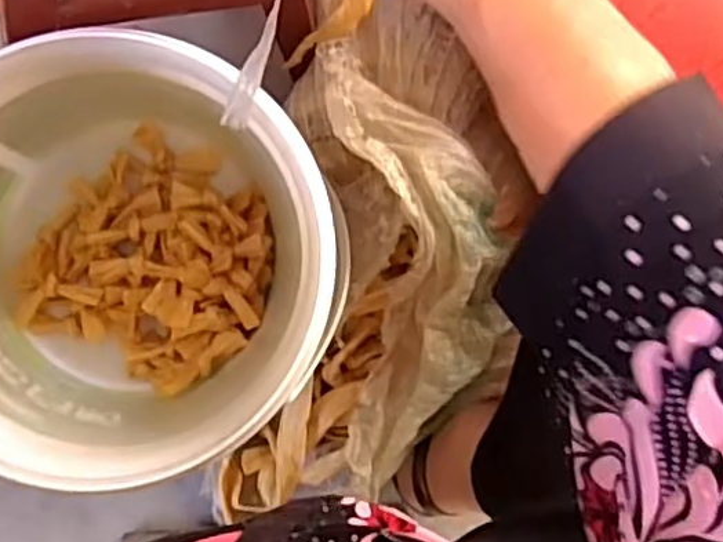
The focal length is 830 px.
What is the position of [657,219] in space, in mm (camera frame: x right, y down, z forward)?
(91, -17, 263)

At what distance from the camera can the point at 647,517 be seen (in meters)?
0.27

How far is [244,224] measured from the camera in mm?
684

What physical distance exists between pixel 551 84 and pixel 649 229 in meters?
0.06

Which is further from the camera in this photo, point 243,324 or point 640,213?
point 243,324

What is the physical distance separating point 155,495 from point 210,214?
9.98 inches

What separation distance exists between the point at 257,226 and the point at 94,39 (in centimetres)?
25.5

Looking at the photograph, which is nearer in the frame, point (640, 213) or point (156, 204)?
point (640, 213)

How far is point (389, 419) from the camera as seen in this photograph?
0.63 m

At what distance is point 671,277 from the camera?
0.26 meters

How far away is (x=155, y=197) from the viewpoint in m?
0.69

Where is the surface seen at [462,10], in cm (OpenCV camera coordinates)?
(3.5, -9.0, 28.0)

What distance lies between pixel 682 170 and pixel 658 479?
94 mm

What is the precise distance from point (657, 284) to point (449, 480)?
42.6cm

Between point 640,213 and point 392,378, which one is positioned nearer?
point 640,213

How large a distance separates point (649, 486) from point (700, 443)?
2.1 centimetres

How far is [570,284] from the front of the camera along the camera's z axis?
11.49 inches

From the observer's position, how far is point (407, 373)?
0.63m

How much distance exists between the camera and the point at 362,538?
1.300 ft

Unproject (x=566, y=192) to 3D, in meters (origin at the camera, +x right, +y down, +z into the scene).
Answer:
(0.068, -0.027, 0.281)

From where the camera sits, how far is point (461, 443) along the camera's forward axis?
25.75 inches
